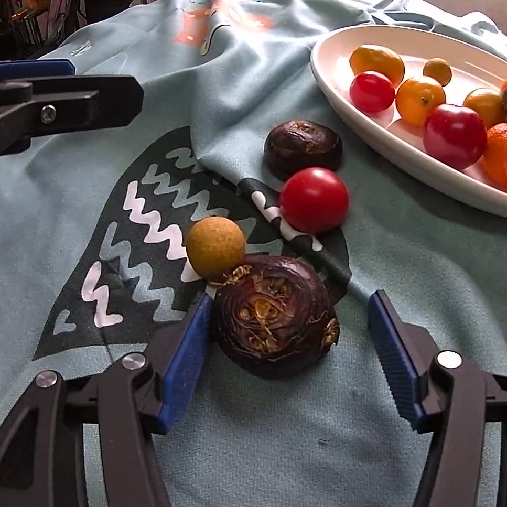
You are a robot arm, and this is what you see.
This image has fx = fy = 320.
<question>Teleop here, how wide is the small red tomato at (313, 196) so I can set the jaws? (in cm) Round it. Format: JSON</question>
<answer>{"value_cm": 3}</answer>
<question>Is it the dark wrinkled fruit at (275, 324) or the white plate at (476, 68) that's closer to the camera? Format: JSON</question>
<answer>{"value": "dark wrinkled fruit"}</answer>
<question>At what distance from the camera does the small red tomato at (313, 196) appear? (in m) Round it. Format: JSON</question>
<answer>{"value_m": 0.14}</answer>
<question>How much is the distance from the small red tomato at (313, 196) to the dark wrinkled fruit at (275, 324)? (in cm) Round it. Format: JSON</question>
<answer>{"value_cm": 6}</answer>
